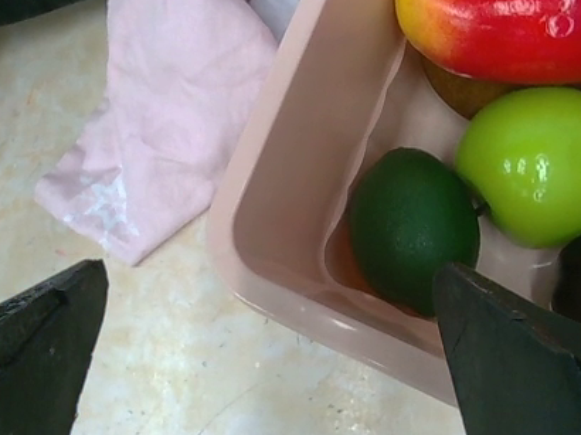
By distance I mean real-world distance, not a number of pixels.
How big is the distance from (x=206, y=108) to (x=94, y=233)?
129 millimetres

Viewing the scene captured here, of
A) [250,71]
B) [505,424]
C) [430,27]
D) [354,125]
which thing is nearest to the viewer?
[505,424]

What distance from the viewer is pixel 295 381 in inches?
13.45

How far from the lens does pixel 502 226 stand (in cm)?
27.0

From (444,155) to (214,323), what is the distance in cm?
18.0

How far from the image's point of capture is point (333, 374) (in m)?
0.336

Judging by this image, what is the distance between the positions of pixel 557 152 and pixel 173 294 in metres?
0.252

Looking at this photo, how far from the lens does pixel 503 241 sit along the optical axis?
0.315 meters

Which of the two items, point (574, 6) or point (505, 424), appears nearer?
point (505, 424)

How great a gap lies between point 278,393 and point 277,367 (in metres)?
0.015

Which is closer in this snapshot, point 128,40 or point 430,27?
point 430,27

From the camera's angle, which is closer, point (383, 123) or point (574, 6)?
point (574, 6)

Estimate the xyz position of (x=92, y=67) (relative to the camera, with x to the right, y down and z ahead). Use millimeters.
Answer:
(-160, -122, 441)

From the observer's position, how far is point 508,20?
0.233 meters

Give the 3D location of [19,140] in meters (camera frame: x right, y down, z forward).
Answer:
(-0.224, -0.063, 0.451)

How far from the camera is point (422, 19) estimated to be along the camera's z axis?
9.99 inches

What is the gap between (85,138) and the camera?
41.9 cm

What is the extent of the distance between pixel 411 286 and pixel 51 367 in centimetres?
19.0

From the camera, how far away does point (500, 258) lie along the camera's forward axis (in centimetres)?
31.4

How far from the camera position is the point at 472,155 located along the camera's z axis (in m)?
0.272

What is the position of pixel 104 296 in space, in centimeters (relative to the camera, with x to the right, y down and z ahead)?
(-5.0, 2.1, 14.8)

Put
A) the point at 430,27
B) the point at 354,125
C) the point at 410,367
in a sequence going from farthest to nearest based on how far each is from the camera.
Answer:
the point at 354,125 → the point at 430,27 → the point at 410,367

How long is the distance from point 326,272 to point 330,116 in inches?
3.43
